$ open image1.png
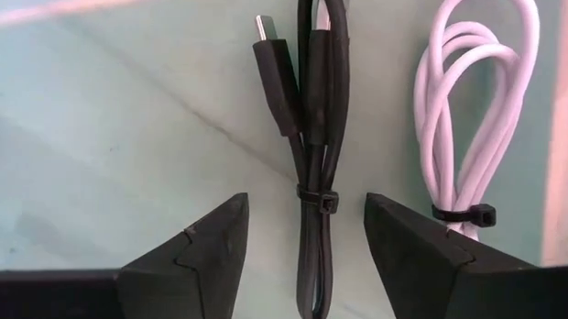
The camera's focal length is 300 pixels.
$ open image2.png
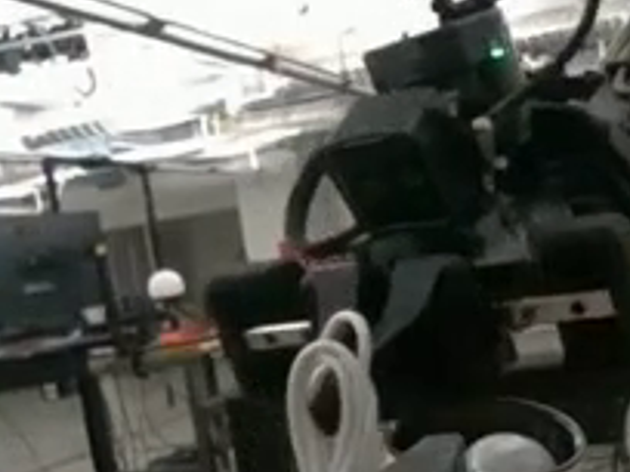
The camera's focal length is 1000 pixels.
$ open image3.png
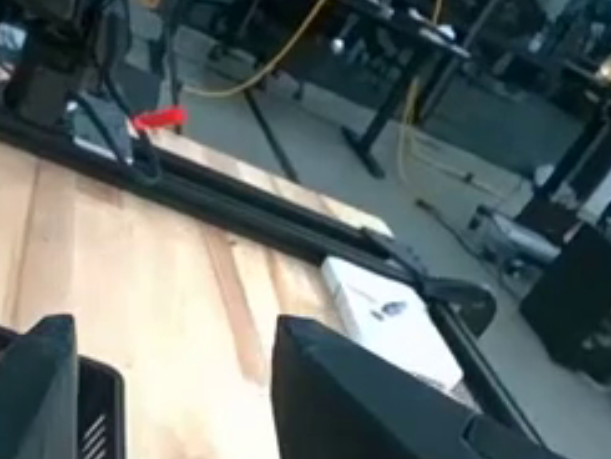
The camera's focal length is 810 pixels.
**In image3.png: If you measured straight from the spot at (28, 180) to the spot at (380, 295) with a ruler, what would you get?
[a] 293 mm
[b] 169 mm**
a

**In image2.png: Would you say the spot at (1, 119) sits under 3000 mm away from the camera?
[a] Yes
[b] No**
b

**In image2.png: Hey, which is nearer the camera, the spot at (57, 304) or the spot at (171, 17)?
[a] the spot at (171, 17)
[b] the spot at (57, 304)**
b

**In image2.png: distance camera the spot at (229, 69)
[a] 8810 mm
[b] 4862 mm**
b

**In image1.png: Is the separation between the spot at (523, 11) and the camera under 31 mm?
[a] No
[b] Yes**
a

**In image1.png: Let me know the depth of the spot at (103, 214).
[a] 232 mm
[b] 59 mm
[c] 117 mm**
c

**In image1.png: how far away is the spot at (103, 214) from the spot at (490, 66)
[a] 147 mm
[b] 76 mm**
a

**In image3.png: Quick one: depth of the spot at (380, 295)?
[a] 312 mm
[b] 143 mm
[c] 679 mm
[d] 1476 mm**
c

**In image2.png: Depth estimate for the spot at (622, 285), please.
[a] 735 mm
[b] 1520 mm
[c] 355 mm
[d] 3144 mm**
c

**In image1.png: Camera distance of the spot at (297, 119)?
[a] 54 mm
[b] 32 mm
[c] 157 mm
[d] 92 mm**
d

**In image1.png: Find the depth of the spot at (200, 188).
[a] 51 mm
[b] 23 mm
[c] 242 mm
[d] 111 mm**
d

